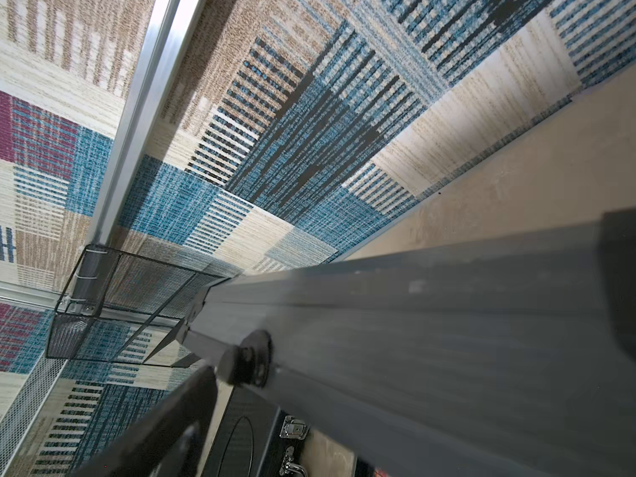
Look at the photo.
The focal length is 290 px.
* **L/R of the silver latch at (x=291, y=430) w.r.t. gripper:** Left.
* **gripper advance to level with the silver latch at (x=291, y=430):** 190 mm.
